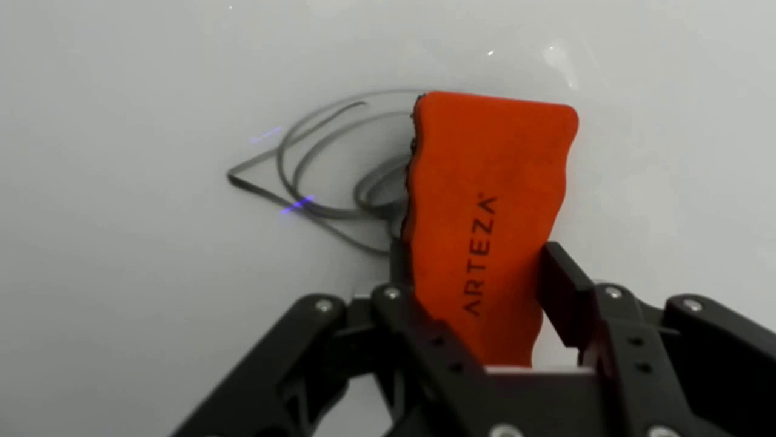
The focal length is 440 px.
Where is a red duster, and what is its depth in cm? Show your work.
Position in the image: (484, 164)
Opposite edges: (405, 221), (548, 237)
Size in the image = sqrt((548 - 405)**2 + (237 - 221)**2) = 144 px
True size ~ 5.1 cm
Distance from the camera = focal length * true size / size in the image = 440 * 5.1 / 144 = 15.6 cm
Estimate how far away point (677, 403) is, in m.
0.076
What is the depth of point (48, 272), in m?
0.228
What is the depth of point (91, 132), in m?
0.213
